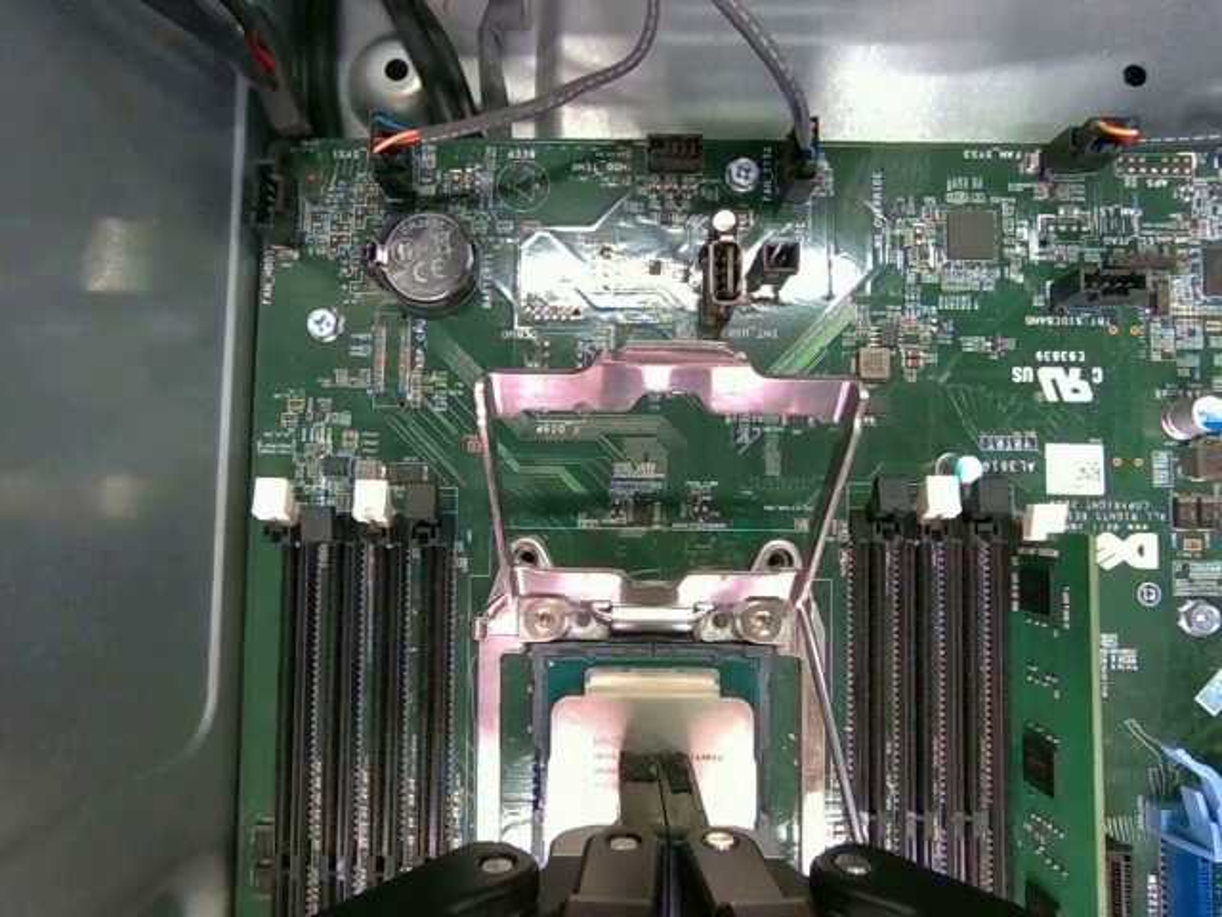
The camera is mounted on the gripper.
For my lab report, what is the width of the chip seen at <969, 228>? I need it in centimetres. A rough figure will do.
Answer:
1cm
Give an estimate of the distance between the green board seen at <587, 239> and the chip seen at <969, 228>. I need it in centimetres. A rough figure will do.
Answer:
9cm
